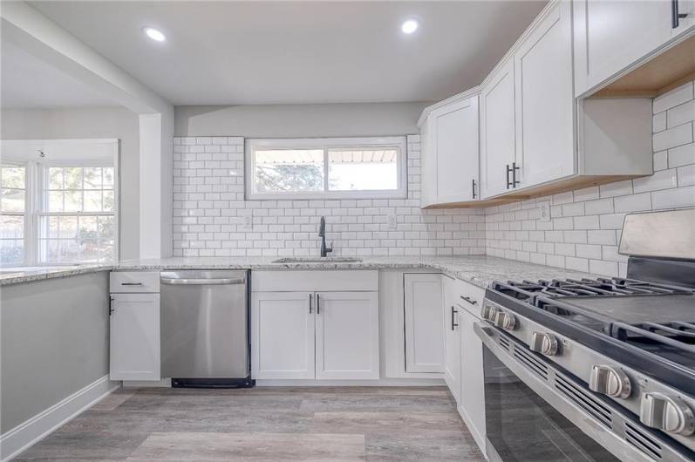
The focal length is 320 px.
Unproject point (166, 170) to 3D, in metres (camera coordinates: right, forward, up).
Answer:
(-1.70, 2.97, 0.57)

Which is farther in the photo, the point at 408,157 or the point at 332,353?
the point at 408,157

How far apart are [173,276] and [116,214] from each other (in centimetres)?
134

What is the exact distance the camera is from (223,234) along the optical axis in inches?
121

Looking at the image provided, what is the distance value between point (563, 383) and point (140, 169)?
3385 mm

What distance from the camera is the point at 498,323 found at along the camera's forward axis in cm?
114

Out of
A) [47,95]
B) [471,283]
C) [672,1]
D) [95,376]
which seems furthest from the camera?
[47,95]

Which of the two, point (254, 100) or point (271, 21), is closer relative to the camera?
point (271, 21)

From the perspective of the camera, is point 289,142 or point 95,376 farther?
point 289,142

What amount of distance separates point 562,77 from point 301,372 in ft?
7.67

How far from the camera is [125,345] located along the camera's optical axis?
2354mm

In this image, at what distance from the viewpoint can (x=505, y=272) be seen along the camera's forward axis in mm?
1765

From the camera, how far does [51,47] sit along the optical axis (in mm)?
1909

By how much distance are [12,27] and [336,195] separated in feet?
7.56

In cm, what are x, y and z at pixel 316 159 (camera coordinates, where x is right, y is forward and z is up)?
(-31, 313, 70)

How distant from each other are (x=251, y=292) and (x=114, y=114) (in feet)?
7.95

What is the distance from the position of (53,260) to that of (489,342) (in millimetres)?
4302

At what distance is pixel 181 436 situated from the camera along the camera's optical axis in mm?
1813

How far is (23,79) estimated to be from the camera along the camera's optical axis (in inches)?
104

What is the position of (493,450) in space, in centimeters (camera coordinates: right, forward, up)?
(59, 127, -88)

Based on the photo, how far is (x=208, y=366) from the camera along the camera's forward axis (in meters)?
2.32

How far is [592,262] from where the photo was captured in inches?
63.8

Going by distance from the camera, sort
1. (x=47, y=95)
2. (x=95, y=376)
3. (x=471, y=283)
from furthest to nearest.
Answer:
1. (x=47, y=95)
2. (x=95, y=376)
3. (x=471, y=283)
